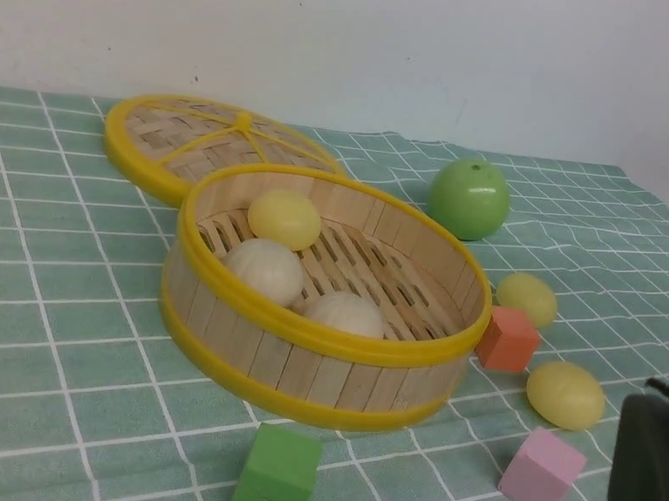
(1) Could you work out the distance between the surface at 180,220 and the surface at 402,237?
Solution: approx. 19.6 centimetres
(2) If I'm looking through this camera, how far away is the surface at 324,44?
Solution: approx. 83.2 centimetres
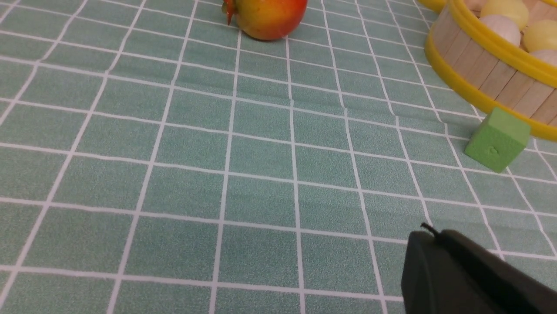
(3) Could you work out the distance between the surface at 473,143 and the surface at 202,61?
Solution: approx. 24.1 centimetres
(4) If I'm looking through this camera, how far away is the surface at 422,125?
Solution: approx. 35.1 centimetres
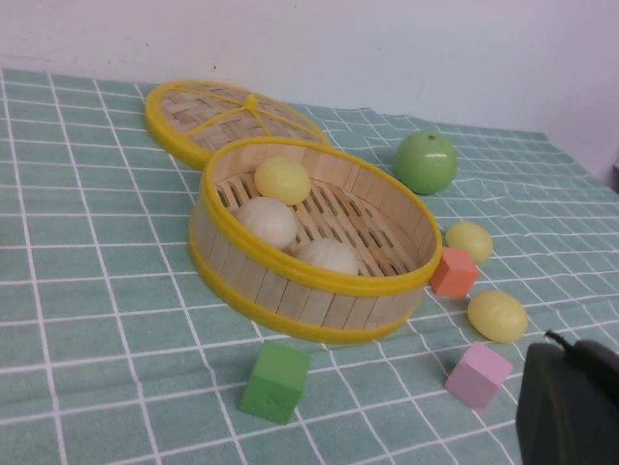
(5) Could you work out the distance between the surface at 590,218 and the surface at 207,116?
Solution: approx. 58.7 centimetres
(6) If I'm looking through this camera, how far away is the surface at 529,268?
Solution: approx. 66.8 centimetres
